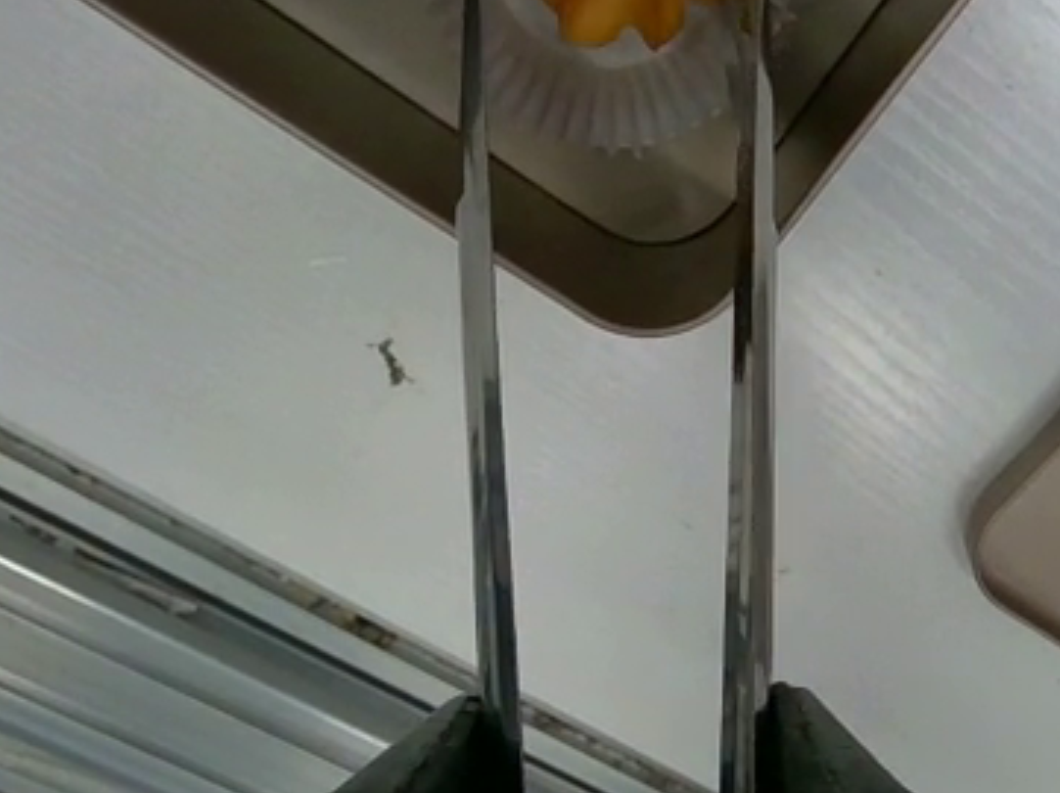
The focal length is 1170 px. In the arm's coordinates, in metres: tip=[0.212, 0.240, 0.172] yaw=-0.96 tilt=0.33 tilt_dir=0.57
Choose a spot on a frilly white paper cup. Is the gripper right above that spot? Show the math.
Frilly white paper cup: pixel (623, 95)
Where the gripper would land: (640, 323)
Error right in the image ≈ -0.001 m
Error up in the image ≈ 0.054 m
Image right, in the arm's axes = (cos(yaw), sin(yaw)) = (cos(-0.96), sin(-0.96)) = (0.574, -0.819)
Image up, in the arm's axes = (-sin(yaw), cos(yaw)) = (0.819, 0.574)
Move = error right · image right + error up · image up = -0.001 · (0.574, -0.819) + 0.054 · (0.819, 0.574) = (0.044, 0.032) m
New position = tip + move = (0.212, 0.240) + (0.044, 0.032) = (0.256, 0.272) m
Length of the move = √(0.044² + 0.032²) = 0.054 m
Lined up (within 0.02 m)? 0.054 ≥ 0.02, so no
